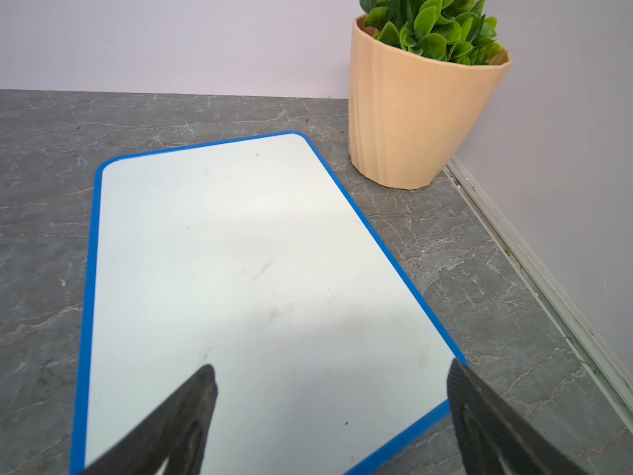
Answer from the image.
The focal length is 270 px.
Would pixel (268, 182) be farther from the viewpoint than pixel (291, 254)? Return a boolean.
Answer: True
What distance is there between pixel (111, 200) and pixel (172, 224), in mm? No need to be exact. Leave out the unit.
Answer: 67
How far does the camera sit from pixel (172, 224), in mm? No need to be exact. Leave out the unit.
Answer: 234
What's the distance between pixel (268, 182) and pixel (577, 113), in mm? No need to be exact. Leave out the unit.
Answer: 306
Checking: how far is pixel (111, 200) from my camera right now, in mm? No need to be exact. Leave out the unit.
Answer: 249
